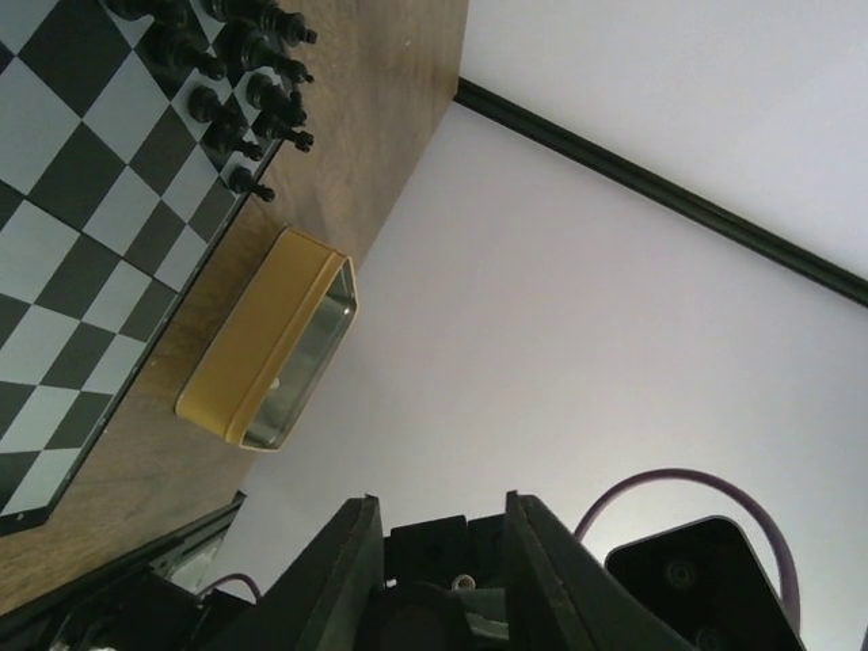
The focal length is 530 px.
* **side shift to align with the black pawn located at (242, 182) (mm):** 111 left
* **lateral correction for the tan tray located at (251, 385):** left
* **the board located at (118, 202) distance (gripper tips) (mm):** 201
* **the black pawn located at (242, 182) approach depth from the fingertips (mm):** 232
* **Image vertical correction to aim the jaws at the black pawn located at (242, 182):** up
* **end effector approach offset of the tan tray located at (251, 385) (mm):** 283
